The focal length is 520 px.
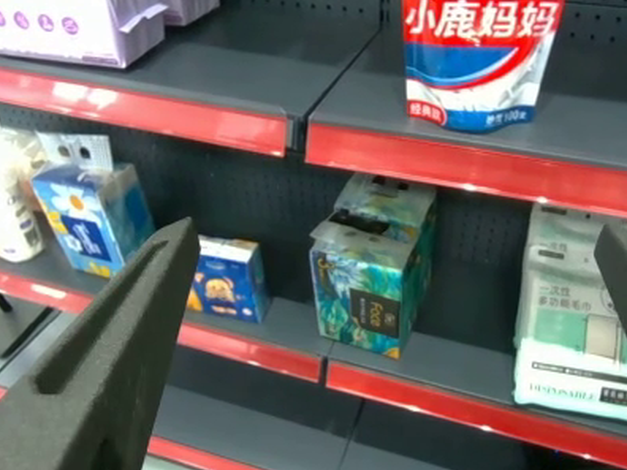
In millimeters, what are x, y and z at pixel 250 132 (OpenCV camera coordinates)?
(-63, -105, 546)

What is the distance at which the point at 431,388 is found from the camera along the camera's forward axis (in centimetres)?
70.6

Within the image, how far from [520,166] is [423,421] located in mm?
709

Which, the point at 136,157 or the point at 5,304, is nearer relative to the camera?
the point at 136,157

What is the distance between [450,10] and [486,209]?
445mm

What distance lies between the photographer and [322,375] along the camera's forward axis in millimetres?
756

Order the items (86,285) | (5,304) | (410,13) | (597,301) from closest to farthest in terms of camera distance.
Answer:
(410,13)
(597,301)
(86,285)
(5,304)

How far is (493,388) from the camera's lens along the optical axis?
69.9 cm

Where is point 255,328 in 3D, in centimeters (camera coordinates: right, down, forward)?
(-8.7, 14.5, 80.0)

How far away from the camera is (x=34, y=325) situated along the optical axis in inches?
51.89

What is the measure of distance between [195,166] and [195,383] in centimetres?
45.4

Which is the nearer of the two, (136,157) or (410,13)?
(410,13)

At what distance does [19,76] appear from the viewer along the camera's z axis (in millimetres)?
627

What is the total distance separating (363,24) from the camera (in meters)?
0.711

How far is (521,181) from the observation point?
18.29 inches

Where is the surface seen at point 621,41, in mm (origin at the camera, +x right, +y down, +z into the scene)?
(383, -241, 620)

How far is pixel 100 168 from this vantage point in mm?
812

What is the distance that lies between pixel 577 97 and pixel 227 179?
1.976ft

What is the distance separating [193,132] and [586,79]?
0.439 metres

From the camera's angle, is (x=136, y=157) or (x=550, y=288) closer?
(x=550, y=288)

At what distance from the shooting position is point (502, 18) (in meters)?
0.453

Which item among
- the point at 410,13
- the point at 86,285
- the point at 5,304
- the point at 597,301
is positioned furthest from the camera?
the point at 5,304

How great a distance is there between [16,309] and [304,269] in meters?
0.862
